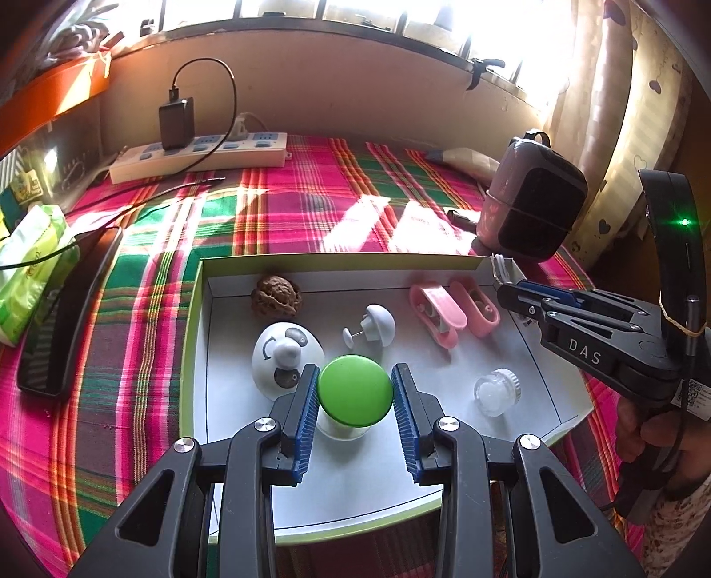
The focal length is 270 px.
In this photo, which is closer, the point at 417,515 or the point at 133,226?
the point at 417,515

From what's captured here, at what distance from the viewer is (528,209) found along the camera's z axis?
220 millimetres

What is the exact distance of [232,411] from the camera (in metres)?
0.125

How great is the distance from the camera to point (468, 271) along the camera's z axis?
0.678ft

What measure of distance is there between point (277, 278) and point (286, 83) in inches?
15.71

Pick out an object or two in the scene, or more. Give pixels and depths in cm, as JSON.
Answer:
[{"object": "green-edged tray", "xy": [198, 320], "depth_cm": 12.9}]

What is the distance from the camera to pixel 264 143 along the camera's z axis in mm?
279

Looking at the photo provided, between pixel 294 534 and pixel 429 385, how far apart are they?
0.376 ft

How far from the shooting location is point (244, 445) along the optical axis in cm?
6.6

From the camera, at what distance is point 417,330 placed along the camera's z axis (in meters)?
0.183

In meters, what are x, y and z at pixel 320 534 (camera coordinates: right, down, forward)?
(-0.013, 0.087, 0.075)

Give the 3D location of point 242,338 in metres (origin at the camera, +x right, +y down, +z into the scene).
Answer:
(-0.067, 0.021, 0.152)

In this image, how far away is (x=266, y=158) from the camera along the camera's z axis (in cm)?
28.5

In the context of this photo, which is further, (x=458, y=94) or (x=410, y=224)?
(x=458, y=94)

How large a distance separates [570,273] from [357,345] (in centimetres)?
35.1

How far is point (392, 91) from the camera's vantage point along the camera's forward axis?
1.236 feet

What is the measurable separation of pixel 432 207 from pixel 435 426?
286 millimetres

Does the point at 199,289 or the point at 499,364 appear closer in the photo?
the point at 199,289
